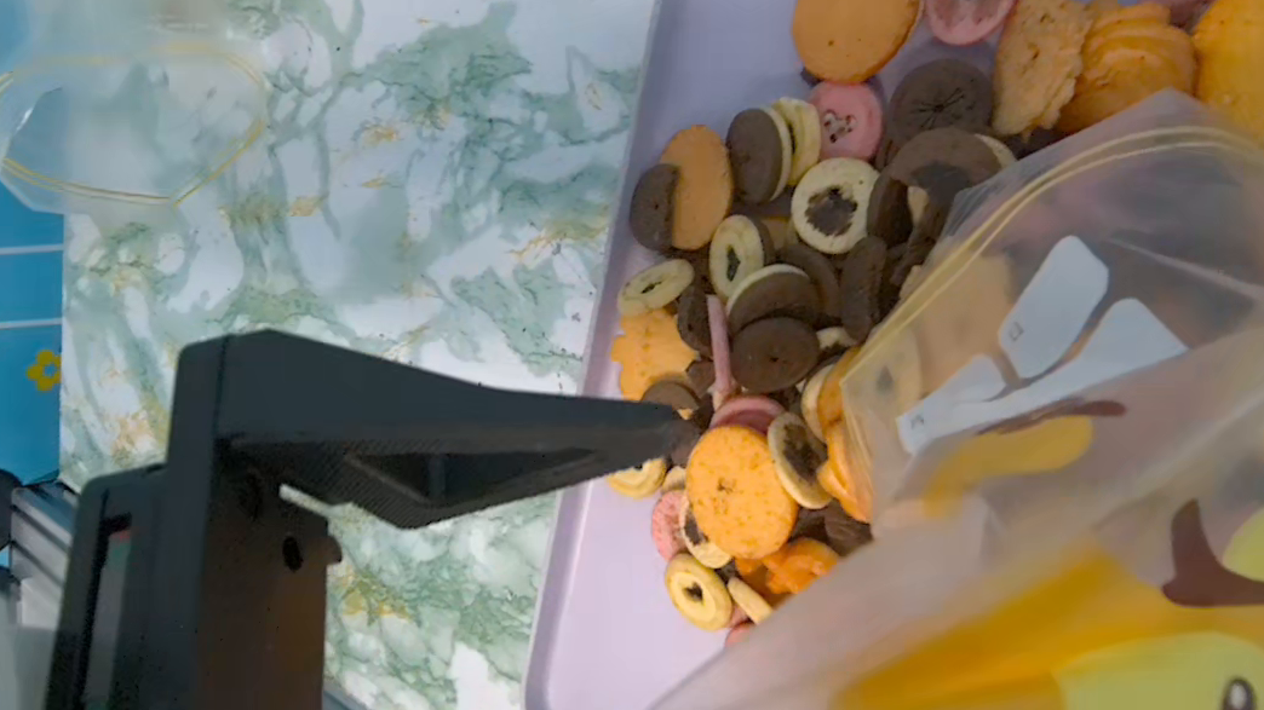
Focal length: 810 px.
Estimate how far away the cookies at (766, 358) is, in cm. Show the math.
Actual size ≈ 2.7 cm
Edge pixels: (734, 372), (815, 338)
Size in the image = √((815 - 734)² + (372 - 338)²) = 88 px
Distance from the camera = focal length × actual size / size in the image = 810 × 2.7 / 88 = 24.9 cm
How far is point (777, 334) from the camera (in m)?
0.26
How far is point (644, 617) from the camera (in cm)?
33.1
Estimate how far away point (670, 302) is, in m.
0.30
